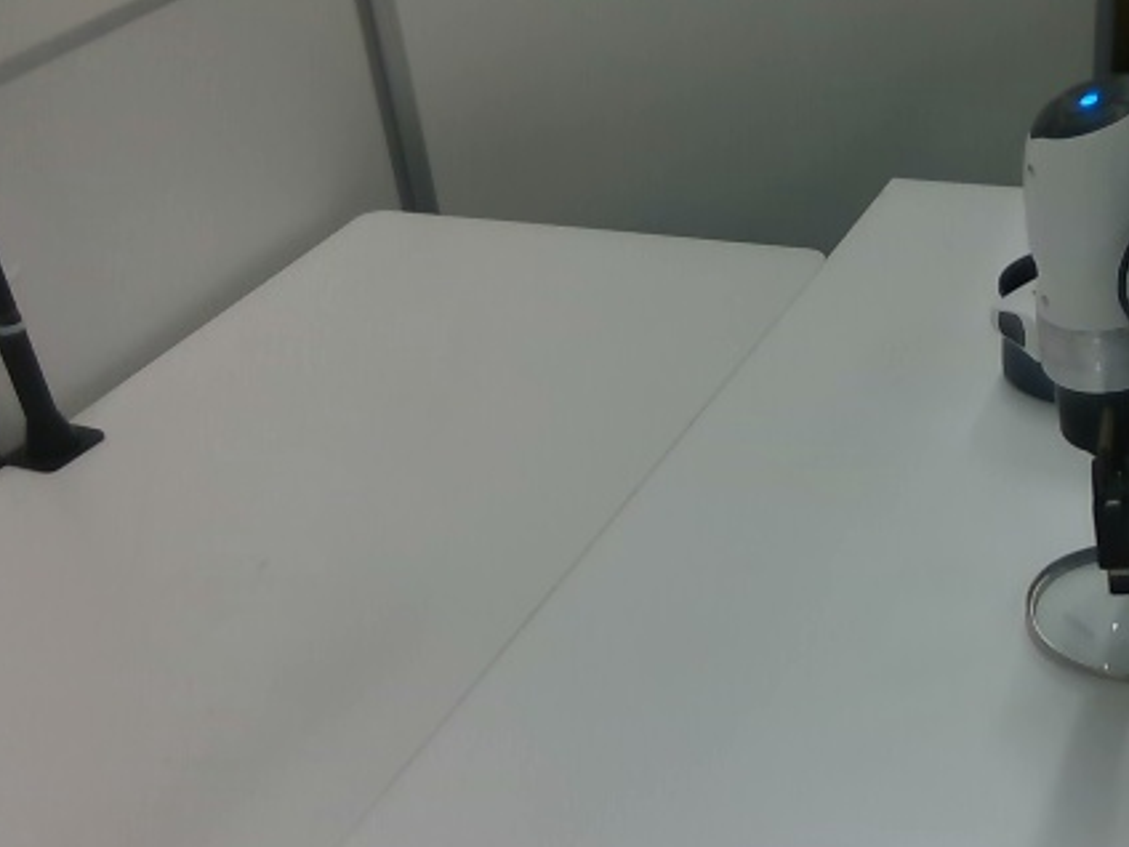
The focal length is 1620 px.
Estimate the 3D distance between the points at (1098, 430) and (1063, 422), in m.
0.03
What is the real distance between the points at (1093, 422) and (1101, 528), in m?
0.07
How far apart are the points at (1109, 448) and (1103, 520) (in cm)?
4.7
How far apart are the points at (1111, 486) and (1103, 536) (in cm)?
3.4
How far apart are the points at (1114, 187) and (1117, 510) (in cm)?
21.9
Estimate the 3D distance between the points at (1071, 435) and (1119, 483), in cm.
4.5
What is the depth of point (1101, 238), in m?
0.96
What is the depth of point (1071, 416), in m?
1.07
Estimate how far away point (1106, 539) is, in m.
1.08
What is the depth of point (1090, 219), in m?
0.95
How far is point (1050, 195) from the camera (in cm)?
95.1
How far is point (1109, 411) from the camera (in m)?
1.05
